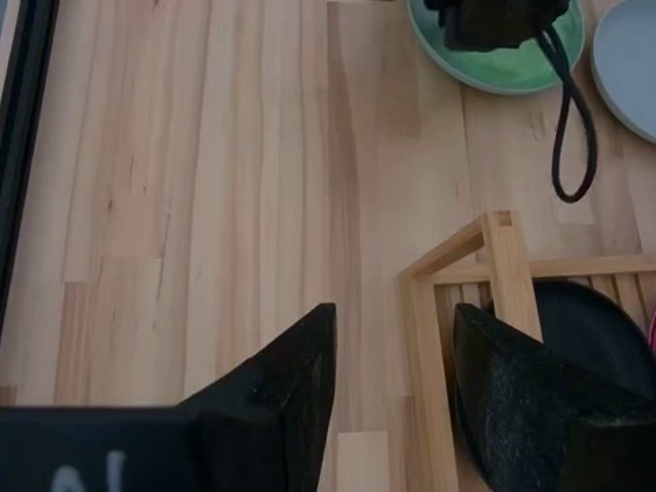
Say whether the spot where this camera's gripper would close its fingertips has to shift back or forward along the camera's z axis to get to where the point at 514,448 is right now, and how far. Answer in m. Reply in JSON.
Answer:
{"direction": "back", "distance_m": 0.035}

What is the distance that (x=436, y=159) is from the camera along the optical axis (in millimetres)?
427

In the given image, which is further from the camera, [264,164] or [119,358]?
[264,164]

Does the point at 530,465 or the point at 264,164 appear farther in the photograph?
the point at 264,164

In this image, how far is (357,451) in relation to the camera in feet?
1.133

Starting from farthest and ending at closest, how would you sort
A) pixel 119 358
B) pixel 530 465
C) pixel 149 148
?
pixel 149 148
pixel 119 358
pixel 530 465

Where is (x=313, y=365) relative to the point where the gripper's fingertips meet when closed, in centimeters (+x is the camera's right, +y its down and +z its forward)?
(-2.1, 0.0, -3.4)

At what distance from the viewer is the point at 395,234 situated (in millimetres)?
400

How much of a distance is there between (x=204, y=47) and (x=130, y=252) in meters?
0.207

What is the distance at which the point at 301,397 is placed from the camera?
0.217 feet

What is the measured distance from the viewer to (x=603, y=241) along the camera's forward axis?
42.6cm

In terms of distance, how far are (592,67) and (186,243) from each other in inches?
17.97

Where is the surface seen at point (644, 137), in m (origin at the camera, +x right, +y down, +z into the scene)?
(0.341, -0.117, 0.448)

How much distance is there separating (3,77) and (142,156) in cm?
12.8

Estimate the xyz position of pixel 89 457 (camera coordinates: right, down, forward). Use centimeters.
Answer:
(-1.9, 1.7, 3.6)

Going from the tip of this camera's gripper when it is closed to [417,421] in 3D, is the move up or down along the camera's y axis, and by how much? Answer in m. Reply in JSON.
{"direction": "down", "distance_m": 0.124}

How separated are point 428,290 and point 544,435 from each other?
1.023ft

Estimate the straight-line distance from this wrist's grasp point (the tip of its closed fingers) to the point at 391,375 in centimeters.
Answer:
27.4

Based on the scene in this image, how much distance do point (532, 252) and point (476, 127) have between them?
13.8 centimetres

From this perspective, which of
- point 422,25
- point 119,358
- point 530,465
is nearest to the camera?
point 530,465

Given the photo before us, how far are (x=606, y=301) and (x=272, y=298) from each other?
11.64 inches

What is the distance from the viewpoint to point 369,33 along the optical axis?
45.8 cm

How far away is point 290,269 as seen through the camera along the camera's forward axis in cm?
38.0

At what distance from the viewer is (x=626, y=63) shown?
47.9 centimetres

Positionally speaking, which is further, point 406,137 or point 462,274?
point 406,137

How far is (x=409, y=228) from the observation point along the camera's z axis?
404 mm

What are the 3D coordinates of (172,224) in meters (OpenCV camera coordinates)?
(-0.128, -0.018, 0.377)
